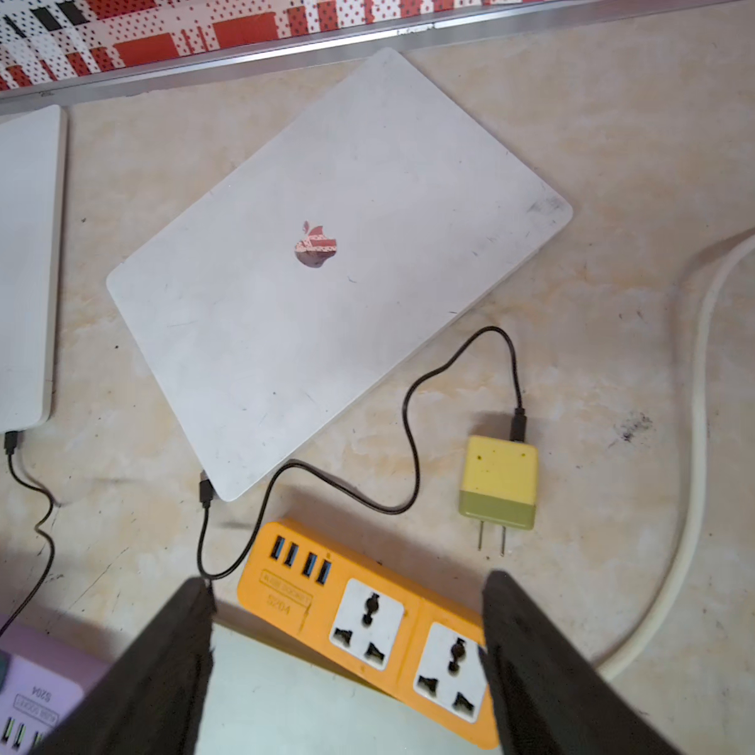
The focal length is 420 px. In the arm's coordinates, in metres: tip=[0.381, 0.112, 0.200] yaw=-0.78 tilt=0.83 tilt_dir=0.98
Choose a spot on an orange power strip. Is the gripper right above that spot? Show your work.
Orange power strip: pixel (288, 592)
Spot straight below the gripper: (402, 561)
Offset right in the image: about -0.065 m
Offset up in the image: about -0.015 m
Image right, in the arm's axes = (cos(yaw), sin(yaw)) = (cos(-0.78), sin(-0.78)) = (0.711, -0.703)
Image up, in the arm's axes = (-sin(yaw), cos(yaw)) = (0.703, 0.711)
Move = offset right * image right + offset up * image up = -0.065 * (0.711, -0.703) + (-0.015) * (0.703, 0.711) = (-0.057, 0.035) m
Goal = tip + move = (0.381, 0.112) + (-0.057, 0.035) = (0.324, 0.147) m
Length of the move = sqrt((-0.057)^2 + 0.035^2) = 0.067 m
Lined up (within 0.02 m)? 0.067 >= 0.02, so no
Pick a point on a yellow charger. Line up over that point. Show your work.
Yellow charger: pixel (501, 480)
Spot straight below the gripper: (402, 561)
Offset right in the image: about 0.060 m
Offset up in the image: about 0.043 m
Image right, in the arm's axes = (cos(yaw), sin(yaw)) = (cos(-0.78), sin(-0.78)) = (0.711, -0.703)
Image up, in the arm's axes = (-sin(yaw), cos(yaw)) = (0.703, 0.711)
Move = offset right * image right + offset up * image up = 0.060 * (0.711, -0.703) + 0.043 * (0.703, 0.711) = (0.073, -0.012) m
Goal = tip + move = (0.381, 0.112) + (0.073, -0.012) = (0.454, 0.100) m
Length of the move = sqrt(0.073^2 + (-0.012)^2) = 0.074 m
Lined up to begin with (within 0.02 m)? 0.074 >= 0.02, so no
